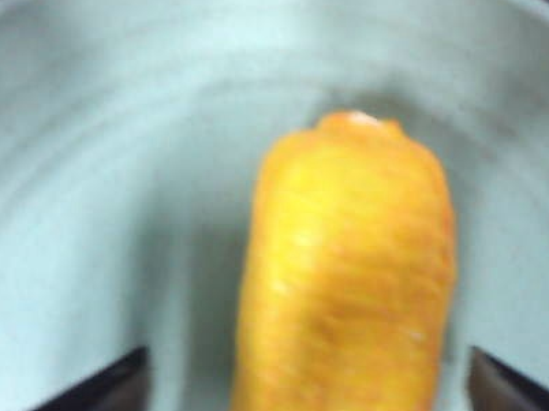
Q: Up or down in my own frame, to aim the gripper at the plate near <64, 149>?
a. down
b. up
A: b.
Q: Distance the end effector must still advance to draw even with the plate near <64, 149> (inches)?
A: 0.6 inches
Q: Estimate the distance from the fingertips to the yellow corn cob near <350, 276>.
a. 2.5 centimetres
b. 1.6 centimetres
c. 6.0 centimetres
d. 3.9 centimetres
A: d.
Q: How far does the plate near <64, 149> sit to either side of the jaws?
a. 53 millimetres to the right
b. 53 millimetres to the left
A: b.
